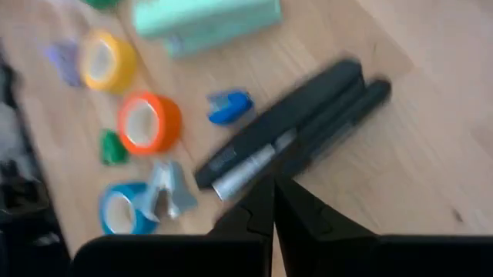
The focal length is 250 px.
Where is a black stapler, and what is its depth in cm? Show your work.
Position in the image: (300, 126)
Opposite edges: (217, 193), (362, 77)
Span in pixels = sqrt((362 - 217)^2 + (193 - 77)^2) = 186 px
Actual span: about 13.1 cm
Distance from the camera = focal length * actual span / span in pixels = 250 * 13.1 / 186 = 17.6 cm
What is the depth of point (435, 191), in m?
0.16
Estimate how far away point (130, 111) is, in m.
0.24
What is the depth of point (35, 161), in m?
0.35
